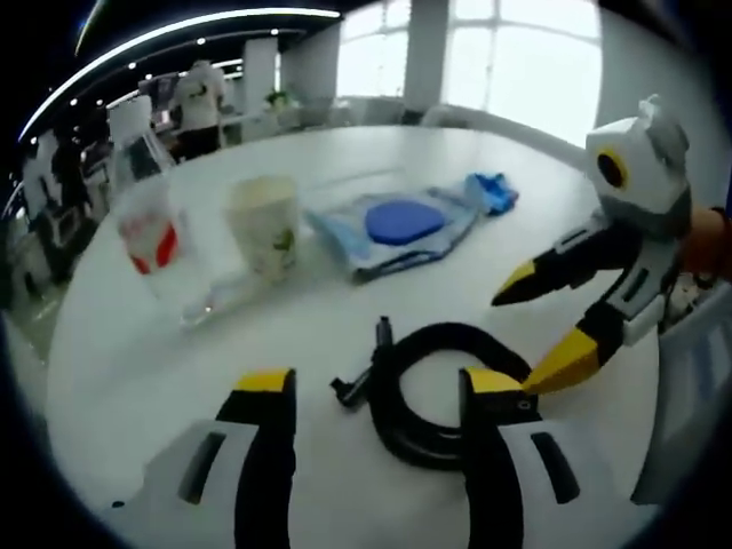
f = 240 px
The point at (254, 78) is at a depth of 3.38 m.
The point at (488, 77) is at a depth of 1.70 m.
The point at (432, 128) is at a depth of 1.17 m.
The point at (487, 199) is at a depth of 0.33 m.
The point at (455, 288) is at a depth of 0.21 m.
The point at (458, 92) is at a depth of 2.05 m.
